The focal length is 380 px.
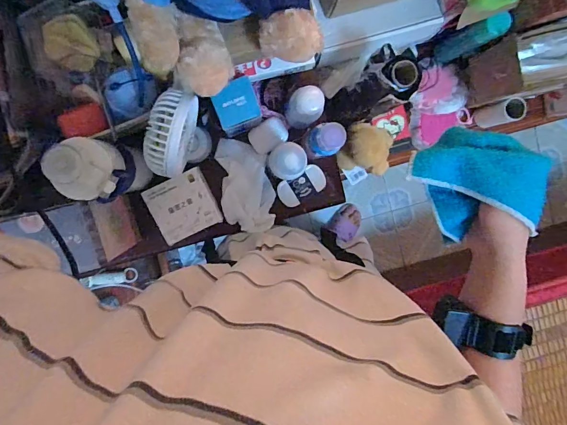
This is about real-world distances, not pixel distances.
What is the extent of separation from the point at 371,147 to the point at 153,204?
0.383m

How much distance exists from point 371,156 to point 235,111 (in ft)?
0.942

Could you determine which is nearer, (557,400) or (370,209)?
(557,400)

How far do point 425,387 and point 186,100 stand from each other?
0.343m

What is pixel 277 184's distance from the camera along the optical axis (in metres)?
0.602

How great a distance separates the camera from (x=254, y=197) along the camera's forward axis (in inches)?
23.43

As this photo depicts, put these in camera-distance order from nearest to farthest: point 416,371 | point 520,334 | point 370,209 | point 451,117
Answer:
point 416,371 < point 520,334 < point 451,117 < point 370,209

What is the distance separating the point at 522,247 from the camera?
364 mm

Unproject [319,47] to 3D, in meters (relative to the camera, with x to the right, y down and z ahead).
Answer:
(0.037, -0.174, 0.394)

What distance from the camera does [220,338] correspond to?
213 millimetres

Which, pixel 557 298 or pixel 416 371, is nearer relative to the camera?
pixel 416 371

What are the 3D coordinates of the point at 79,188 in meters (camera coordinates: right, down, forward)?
(-0.219, -0.026, 0.403)

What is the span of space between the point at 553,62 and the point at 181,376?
752mm

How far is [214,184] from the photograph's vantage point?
1.974 feet

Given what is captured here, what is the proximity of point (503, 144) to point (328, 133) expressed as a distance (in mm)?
188

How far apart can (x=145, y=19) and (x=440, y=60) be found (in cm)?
62.5

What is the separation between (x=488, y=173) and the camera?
0.353m

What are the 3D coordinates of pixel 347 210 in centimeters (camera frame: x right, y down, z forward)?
(24.0, -0.8, 140.1)

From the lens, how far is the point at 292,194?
0.606 m

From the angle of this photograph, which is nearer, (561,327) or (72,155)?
(72,155)

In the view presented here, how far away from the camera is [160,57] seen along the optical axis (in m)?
0.363

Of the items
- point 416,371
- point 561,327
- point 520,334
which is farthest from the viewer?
point 561,327

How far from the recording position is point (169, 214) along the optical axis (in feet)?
1.848
